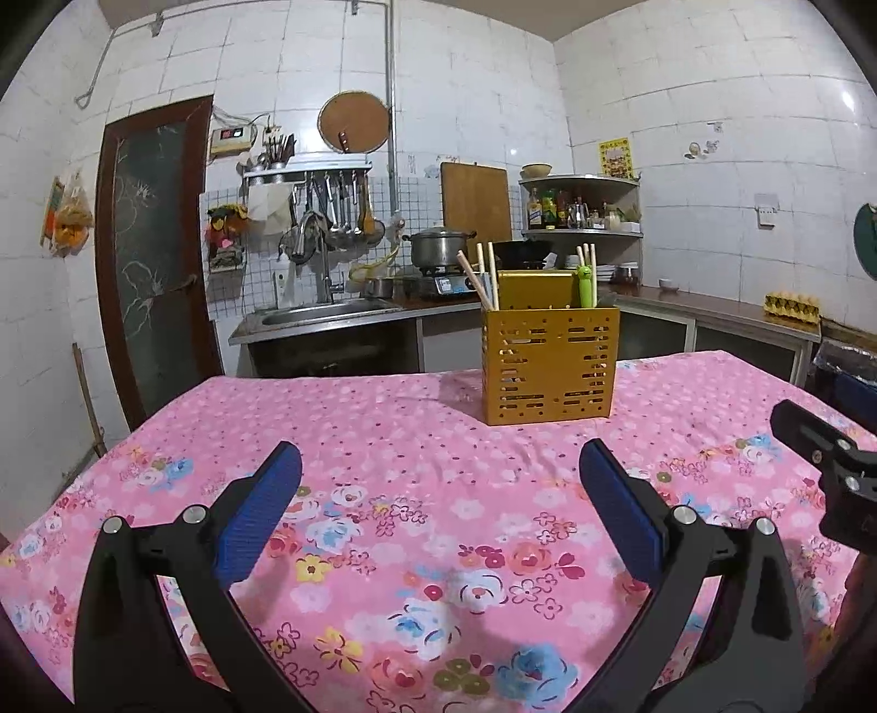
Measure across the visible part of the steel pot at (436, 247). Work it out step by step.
True span ~ 17.2 cm
Edge pixels: (439, 225), (443, 267)
Span in pixels = sqrt((443 - 439)**2 + (267 - 225)**2) = 42 px
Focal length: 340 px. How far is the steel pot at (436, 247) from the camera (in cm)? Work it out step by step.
Distance from the camera = focal length * true span / span in pixels = 340 * 17.2 / 42 = 139.2 cm
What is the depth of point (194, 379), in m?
1.324
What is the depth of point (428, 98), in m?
1.482
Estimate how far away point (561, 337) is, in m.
0.341
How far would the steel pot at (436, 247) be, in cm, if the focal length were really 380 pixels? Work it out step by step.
Distance from the camera = focal length * true span / span in pixels = 380 * 17.2 / 42 = 155.6 cm
